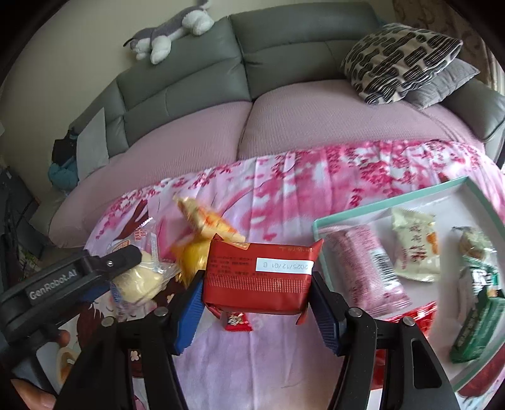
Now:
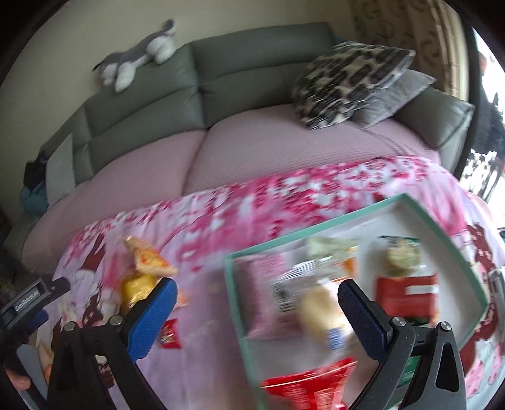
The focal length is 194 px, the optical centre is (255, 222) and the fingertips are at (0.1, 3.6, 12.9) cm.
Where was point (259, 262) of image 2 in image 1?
[353, 232]
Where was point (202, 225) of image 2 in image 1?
[271, 190]
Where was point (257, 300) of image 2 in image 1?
[362, 274]
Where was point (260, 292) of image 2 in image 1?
[363, 265]
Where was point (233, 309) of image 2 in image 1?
[328, 284]
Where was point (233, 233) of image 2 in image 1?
[308, 200]
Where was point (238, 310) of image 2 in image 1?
[333, 285]
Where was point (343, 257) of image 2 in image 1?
[427, 231]
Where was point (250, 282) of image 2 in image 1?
[350, 254]
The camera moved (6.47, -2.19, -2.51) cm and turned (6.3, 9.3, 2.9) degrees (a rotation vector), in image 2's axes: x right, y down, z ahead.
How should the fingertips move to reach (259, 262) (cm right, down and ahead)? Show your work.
Match in image 1: (353, 232)
Lens distortion: too large to triangulate
Depth ≈ 21.3 cm
Right of the camera = (x - centre x) × depth / focal length = (259 - 255) × 21.3 / 194 = 0.4 cm
Down from the camera = (y - centre y) × depth / focal length = (262 - 222) × 21.3 / 194 = 4.4 cm
From the fingertips = (right, down, depth) - fingertips = (0.4, 4.4, 21.3) - (0.1, 3.6, 12.9) = (0.3, 0.8, 8.4) cm
Between the fingers? no
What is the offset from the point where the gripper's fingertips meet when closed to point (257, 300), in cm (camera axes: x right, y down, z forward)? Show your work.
Match in image 1: (362, 274)
Lens distortion: too large to triangulate
Depth ≈ 18.0 cm
Right of the camera ≈ 0.2 cm
Down from the camera ≈ 7.7 cm
From the fingertips = (right, down, depth) - fingertips = (0.2, 7.7, 18.0) - (0.1, 3.6, 12.9) = (0.1, 4.1, 5.1) cm
Between the fingers? no
